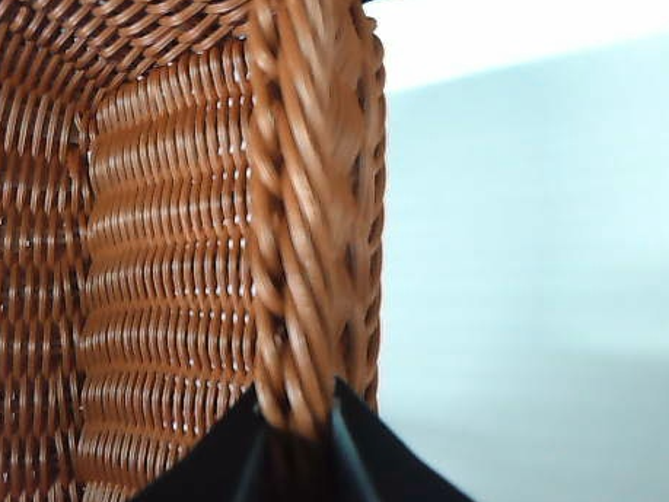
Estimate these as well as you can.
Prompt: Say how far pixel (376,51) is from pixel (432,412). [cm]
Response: 19.2 cm.

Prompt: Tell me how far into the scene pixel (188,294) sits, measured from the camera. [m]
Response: 0.212 m.

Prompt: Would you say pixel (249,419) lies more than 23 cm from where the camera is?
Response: No.

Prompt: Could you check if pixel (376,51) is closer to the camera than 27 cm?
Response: Yes.

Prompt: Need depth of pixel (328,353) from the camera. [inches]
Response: 4.5 in.

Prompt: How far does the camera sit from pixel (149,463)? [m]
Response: 0.216 m.

